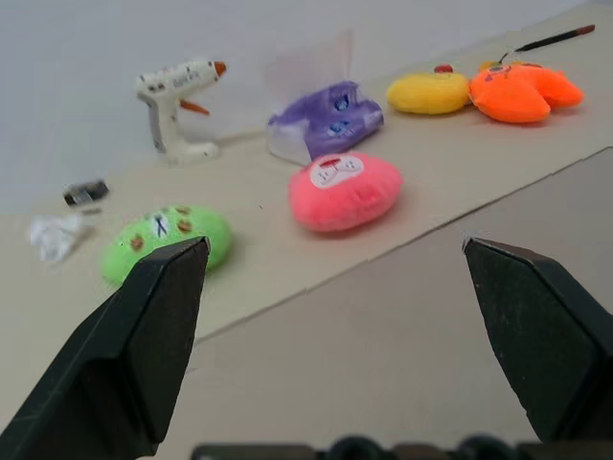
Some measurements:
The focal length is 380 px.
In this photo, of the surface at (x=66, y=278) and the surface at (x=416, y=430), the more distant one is the surface at (x=66, y=278).
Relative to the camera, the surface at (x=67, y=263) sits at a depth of 39.3 cm.
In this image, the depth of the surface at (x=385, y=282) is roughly 26.1 cm.
